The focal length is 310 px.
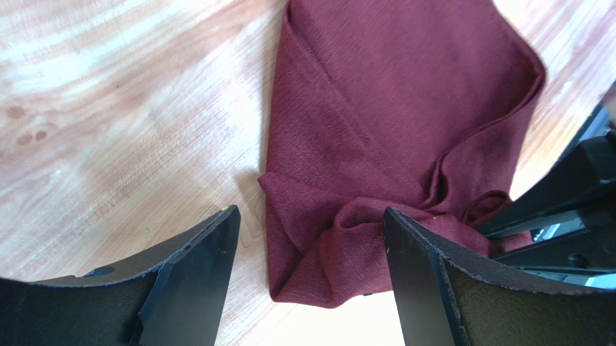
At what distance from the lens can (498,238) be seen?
0.707 ft

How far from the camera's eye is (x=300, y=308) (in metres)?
0.19

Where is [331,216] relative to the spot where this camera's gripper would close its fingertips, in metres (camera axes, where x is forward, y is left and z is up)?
(0.034, -0.012, -0.005)

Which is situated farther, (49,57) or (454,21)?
(454,21)

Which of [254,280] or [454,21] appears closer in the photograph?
[254,280]

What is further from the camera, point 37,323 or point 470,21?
point 470,21

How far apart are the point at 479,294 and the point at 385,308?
6.93 inches

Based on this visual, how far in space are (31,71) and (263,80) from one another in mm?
97

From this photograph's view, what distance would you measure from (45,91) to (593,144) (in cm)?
24.2

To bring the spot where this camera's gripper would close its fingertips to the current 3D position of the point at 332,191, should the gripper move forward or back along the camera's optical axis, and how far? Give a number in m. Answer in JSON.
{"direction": "forward", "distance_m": 0.039}

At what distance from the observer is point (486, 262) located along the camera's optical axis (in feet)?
0.28

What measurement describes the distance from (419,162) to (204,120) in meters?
0.15

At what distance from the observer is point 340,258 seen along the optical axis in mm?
163

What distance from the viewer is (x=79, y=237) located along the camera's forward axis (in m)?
0.14

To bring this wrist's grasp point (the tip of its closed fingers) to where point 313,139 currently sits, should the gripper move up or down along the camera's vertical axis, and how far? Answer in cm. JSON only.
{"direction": "up", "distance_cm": 4.0}

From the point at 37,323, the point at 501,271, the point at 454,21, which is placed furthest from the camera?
the point at 454,21

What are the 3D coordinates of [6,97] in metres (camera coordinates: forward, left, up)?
(0.121, 0.119, 0.031)

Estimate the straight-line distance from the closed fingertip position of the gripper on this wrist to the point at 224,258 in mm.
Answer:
45

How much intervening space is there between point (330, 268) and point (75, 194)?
0.404 feet

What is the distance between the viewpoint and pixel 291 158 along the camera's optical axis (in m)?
0.18

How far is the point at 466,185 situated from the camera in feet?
0.78

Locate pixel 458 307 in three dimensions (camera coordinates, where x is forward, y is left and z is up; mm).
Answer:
(72, -34, -31)

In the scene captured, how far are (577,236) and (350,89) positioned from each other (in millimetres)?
144

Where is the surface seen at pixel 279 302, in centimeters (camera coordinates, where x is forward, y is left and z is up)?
(18.4, 2.0, -7.5)

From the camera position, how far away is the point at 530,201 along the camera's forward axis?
183mm

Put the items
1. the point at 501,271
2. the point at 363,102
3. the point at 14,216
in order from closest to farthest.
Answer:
the point at 501,271 < the point at 14,216 < the point at 363,102

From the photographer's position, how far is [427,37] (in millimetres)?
218
